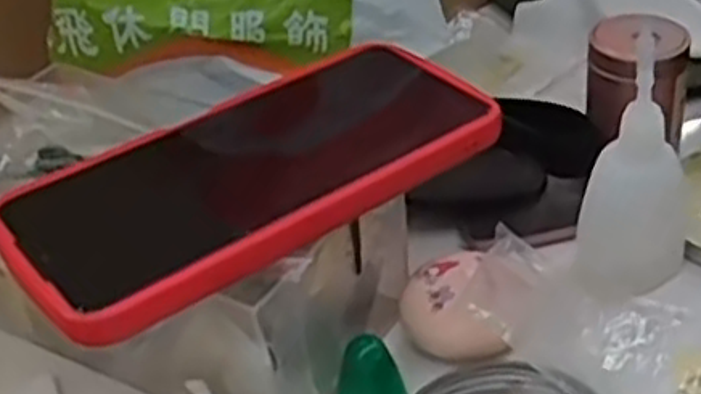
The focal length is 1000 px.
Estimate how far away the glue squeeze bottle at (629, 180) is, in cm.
38.3
